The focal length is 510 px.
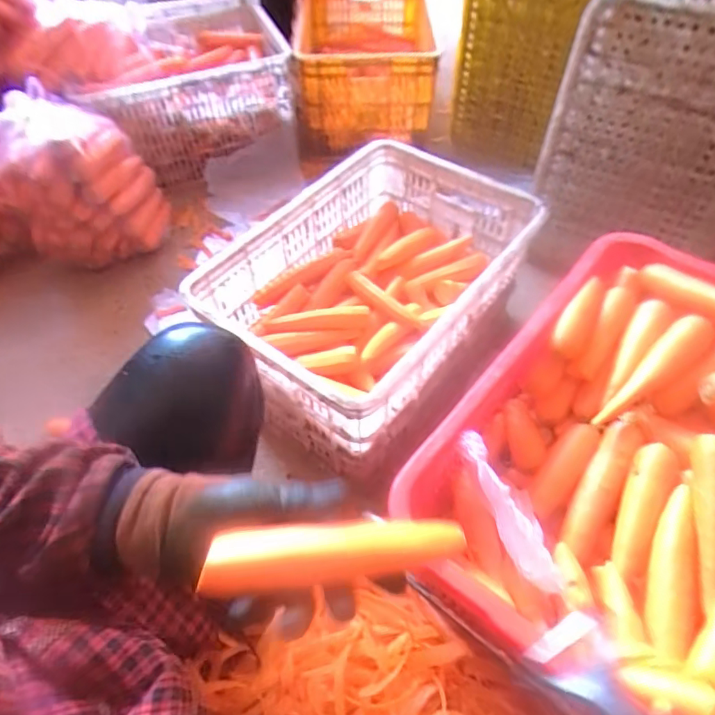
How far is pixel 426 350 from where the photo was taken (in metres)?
0.68

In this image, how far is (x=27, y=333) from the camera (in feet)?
3.44

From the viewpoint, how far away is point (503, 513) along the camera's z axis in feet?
1.64

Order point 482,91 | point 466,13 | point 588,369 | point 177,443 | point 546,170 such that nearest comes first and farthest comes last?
point 177,443
point 588,369
point 546,170
point 466,13
point 482,91

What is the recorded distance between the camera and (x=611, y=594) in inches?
21.51

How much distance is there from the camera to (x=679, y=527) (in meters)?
0.55

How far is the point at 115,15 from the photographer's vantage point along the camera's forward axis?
1.17m

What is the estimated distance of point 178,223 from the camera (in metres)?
1.25

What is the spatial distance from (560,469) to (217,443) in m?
0.44

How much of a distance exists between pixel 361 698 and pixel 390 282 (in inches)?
25.55

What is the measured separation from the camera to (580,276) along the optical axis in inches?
28.34

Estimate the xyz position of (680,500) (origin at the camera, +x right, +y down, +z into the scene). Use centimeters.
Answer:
(35.6, 15.7, 55.7)

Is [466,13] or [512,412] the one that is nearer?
[512,412]

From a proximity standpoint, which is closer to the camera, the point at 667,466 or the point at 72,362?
the point at 667,466

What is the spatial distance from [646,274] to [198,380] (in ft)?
2.06

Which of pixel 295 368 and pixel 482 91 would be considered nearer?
pixel 295 368

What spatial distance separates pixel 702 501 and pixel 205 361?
54.0 cm

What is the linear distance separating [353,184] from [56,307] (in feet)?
2.21

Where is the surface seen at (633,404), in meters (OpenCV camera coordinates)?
(0.348, 0.059, 0.638)

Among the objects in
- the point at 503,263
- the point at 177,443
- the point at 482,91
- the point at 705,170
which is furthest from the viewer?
the point at 482,91

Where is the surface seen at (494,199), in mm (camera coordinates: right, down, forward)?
(256, -294, 941)

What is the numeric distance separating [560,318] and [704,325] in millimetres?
172

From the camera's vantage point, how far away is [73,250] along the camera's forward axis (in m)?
1.05
